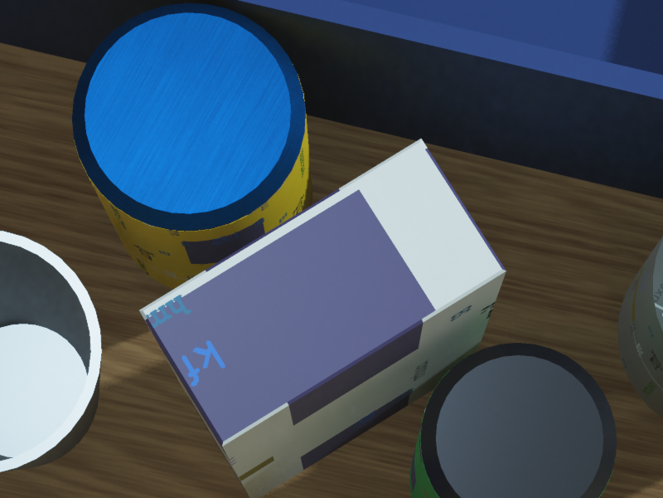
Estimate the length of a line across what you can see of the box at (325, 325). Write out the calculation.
Real size ≈ 8.5 cm
Edge pixels: (193, 407), (480, 231)
Size in the image = √((480 − 193)² + (407 − 231)²) = 337 px
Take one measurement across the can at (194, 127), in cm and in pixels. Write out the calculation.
Real size ≈ 6.6 cm
Edge pixels: (94, 189), (293, 67)
Size in the image = √((293 − 94)² + (189 − 67)²) = 233 px
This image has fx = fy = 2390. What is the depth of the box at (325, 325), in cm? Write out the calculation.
Depth = focal length × real size ÷ size in the image = 2390 × 8.5 ÷ 337 = 60.3 cm
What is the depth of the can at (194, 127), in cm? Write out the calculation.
Depth = focal length × real size ÷ size in the image = 2390 × 6.6 ÷ 233 = 67.7 cm
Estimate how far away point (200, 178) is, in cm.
66.7
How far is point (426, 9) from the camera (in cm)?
79.9
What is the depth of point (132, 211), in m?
0.668
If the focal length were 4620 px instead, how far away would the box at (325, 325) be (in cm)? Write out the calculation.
Depth = focal length × real size ÷ size in the image = 4620 × 8.5 ÷ 337 = 116.5 cm
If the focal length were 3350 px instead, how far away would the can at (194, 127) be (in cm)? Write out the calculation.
Depth = focal length × real size ÷ size in the image = 3350 × 6.6 ÷ 233 = 94.9 cm
